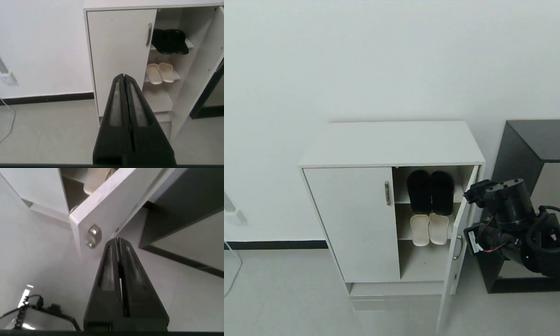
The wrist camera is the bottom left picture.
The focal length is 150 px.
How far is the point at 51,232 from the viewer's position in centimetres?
93.3

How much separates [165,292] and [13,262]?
984 mm

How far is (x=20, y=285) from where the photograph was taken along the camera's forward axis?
34.71 inches

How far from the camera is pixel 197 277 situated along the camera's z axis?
3.584 feet

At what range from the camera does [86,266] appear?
945 mm

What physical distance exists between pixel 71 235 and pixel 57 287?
333 millimetres

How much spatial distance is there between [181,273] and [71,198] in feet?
2.860

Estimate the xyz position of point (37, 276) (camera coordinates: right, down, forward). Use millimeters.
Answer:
(-448, 147, 900)

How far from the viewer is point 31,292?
888 millimetres

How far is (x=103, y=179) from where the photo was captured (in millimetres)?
619

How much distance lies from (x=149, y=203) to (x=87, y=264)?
57.4 cm

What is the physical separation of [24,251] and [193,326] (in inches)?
48.10

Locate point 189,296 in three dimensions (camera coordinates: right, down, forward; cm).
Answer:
(53.8, 31.4, 107.7)

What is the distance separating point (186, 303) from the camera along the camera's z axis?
1073 millimetres

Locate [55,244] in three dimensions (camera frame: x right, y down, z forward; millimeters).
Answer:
(-351, -48, 931)

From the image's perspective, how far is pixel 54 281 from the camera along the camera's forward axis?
2.986 feet

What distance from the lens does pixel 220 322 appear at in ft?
3.645

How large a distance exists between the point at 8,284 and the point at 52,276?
0.849ft
